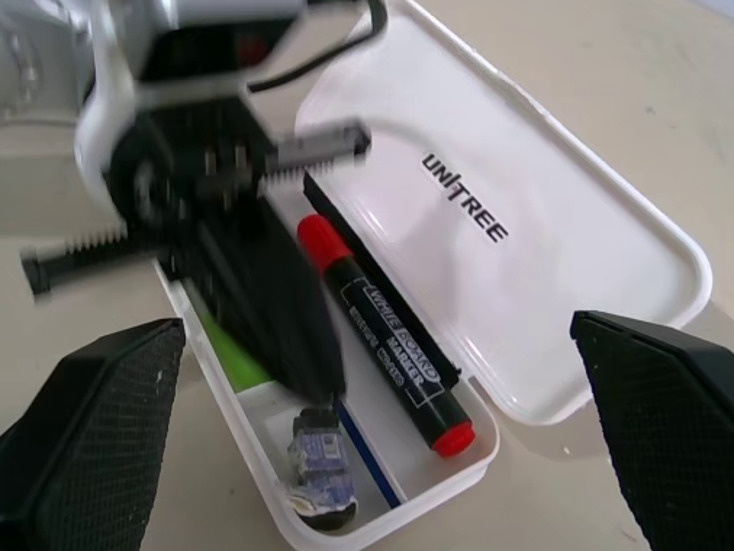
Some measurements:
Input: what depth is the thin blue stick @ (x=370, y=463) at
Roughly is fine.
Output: 21 cm.
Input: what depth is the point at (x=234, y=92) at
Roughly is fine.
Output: 19 cm.
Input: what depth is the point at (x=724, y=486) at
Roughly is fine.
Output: 7 cm.
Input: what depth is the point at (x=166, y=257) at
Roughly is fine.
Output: 20 cm.
